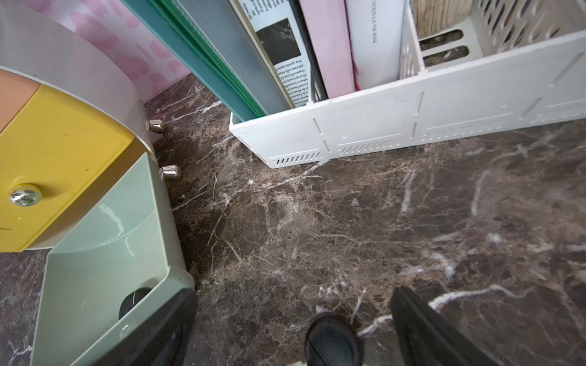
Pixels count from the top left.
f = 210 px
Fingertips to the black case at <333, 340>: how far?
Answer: Looks like 11.1 centimetres.
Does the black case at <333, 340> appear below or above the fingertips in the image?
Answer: In the image, the black case at <333, 340> is below the fingertips.
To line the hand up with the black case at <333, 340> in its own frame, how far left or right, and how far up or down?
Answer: It's 3.5 centimetres right and 9.9 centimetres down in the gripper's frame.
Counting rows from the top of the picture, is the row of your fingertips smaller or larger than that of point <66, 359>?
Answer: The row number is smaller for the fingertips.
